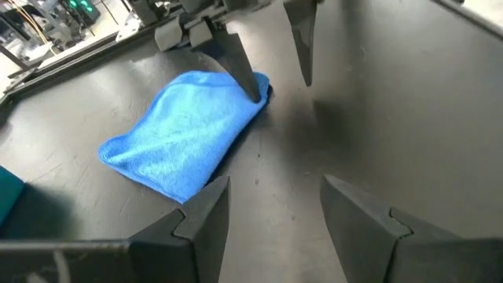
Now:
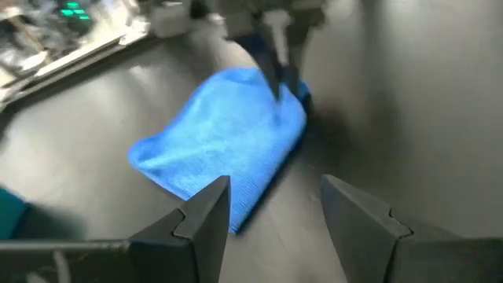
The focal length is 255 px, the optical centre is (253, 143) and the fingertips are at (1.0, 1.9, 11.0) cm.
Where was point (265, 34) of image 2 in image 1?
[227, 42]
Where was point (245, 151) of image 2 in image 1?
[198, 140]
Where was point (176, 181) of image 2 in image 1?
[140, 170]
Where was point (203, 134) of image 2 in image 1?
[165, 129]
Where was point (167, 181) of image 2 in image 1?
[133, 171]
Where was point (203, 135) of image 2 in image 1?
[165, 131]
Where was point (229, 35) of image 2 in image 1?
[193, 46]
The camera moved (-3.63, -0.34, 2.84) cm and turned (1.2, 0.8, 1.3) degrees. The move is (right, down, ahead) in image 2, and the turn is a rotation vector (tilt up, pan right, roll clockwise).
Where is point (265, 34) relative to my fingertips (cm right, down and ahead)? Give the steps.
Match in image 1: (227, 42)
Lens distortion: small
Corrected for the turn = (227, 42) rotated by (-1.2, -0.8, -1.3) degrees = (221, 49)
Disparity in x = 221 - 265 = -44 px
Pixels from centre = 221 - 253 = -32 px
Depth = (focal length × move right - pixels from centre × move ahead) / disparity = (255 × (-3.63) - (-32) × 2.84) / (-44) = (-925.65 - (-90.88)) / (-44) = -834.77 / (-44) = 19.0 cm
Right of the camera = (x - centre x) × depth / focal length = (265 - 253) × 19.0 / 255 = 0.9 cm
Down from the camera = (y - centre y) × depth / focal length = (34 - 143) × 19.0 / 255 = -8.1 cm
Offset = (right, down, depth) - fingertips = (0.9, -8.1, 19.0) - (1.0, 1.9, 11.0) = (-0.1, -10.0, 8.0) cm
Is that point where the fingertips would close? no
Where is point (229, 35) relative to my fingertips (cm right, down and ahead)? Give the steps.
Match in image 1: (193, 46)
Lens distortion: small
Corrected for the turn = (193, 46) rotated by (-1.2, -0.8, -1.3) degrees = (188, 53)
Disparity in x = 188 - 229 = -41 px
Pixels from centre = 188 - 253 = -65 px
Depth = (focal length × move right - pixels from centre × move ahead) / disparity = (255 × (-3.63) - (-65) × 2.84) / (-41) = (-925.65 - (-184.6)) / (-41) = -741.05 / (-41) = 18.1 cm
Right of the camera = (x - centre x) × depth / focal length = (229 - 253) × 18.1 / 255 = -1.7 cm
Down from the camera = (y - centre y) × depth / focal length = (35 - 143) × 18.1 / 255 = -7.7 cm
Offset = (right, down, depth) - fingertips = (-1.7, -7.7, 18.1) - (1.0, 1.9, 11.0) = (-2.7, -9.6, 7.1) cm
Is that point where the fingertips would close? no
